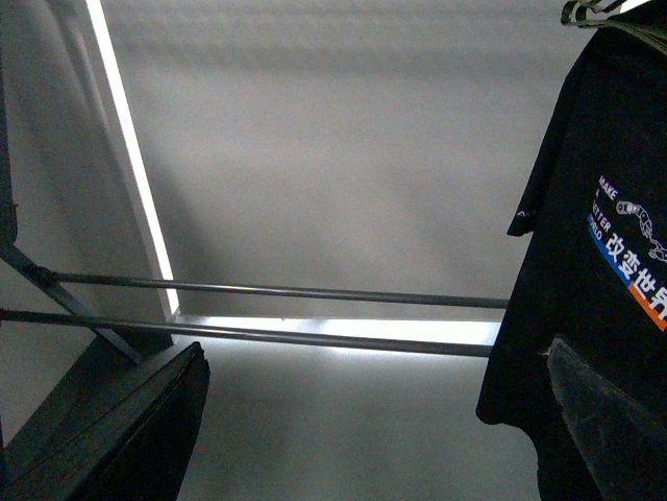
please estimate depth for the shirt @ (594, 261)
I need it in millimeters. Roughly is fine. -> 577 mm
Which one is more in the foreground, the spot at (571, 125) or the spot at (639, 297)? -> the spot at (639, 297)
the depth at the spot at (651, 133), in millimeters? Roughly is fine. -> 467 mm
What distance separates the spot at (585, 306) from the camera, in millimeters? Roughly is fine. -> 604 mm
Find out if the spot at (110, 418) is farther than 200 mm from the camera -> no
